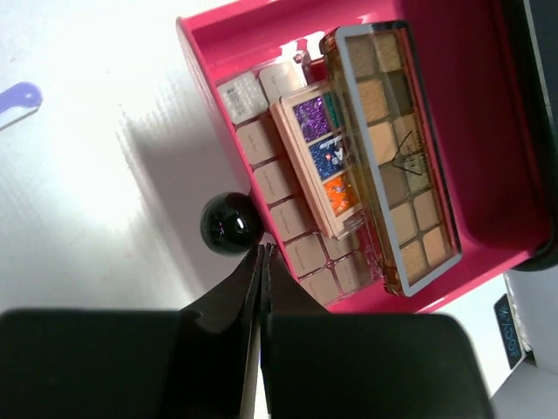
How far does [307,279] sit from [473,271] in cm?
9.3

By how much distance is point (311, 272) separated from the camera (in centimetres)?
16.7

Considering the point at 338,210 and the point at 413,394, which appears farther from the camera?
the point at 338,210

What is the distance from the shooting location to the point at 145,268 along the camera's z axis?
0.817ft

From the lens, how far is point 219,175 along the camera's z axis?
27.3 cm

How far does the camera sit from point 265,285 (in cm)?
9.9

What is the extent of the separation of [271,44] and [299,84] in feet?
0.079

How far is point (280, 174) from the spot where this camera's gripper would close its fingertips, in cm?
3.8

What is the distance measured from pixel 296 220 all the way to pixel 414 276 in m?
0.064

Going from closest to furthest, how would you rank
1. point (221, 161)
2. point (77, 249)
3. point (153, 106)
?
point (77, 249)
point (153, 106)
point (221, 161)

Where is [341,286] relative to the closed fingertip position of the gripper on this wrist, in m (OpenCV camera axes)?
(0.038, 0.020, 0.024)

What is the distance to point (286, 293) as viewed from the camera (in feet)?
0.303

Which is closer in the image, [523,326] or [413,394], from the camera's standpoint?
[413,394]

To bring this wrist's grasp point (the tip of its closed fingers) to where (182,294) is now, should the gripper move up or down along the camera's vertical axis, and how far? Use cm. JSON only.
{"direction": "down", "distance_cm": 4.5}

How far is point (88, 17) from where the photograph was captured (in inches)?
8.99

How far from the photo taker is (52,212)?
222mm

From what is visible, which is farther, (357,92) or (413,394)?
(357,92)

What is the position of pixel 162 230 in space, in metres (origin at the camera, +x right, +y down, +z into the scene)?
(-0.087, 0.011, 0.254)

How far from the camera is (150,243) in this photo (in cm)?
25.0

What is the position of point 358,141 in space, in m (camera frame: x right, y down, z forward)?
(0.036, -0.033, 0.155)

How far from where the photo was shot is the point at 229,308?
81 millimetres

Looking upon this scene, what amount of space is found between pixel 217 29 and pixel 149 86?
0.425ft

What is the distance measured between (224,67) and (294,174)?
6.0 centimetres

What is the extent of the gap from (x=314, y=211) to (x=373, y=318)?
0.414 ft

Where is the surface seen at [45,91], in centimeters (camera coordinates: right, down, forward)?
(-15.1, -8.0, 21.8)

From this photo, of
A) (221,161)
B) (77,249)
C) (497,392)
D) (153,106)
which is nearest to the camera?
(77,249)

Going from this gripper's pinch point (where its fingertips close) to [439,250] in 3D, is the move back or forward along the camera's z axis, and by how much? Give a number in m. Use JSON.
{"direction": "forward", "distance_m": 0.025}
